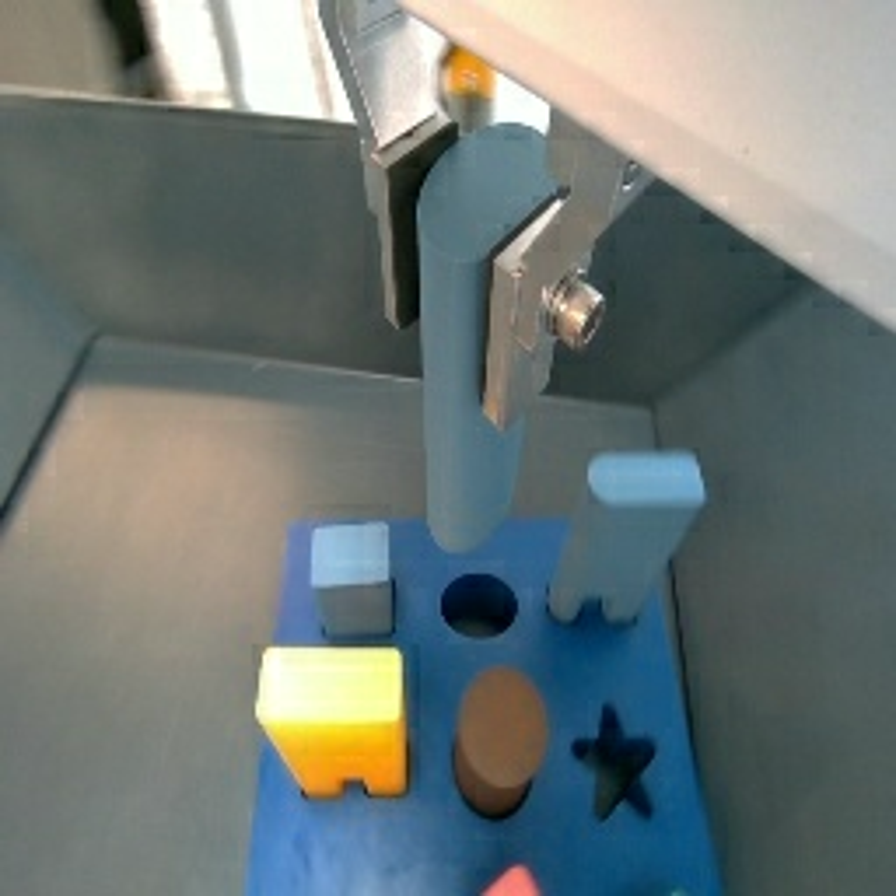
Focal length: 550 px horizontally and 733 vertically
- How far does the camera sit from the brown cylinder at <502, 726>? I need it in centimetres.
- Approximately 24.7 centimetres
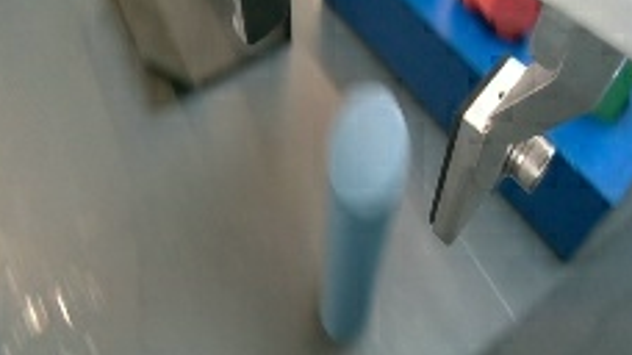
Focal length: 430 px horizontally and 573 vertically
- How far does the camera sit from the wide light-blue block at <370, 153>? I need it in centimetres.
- Approximately 15.6 centimetres
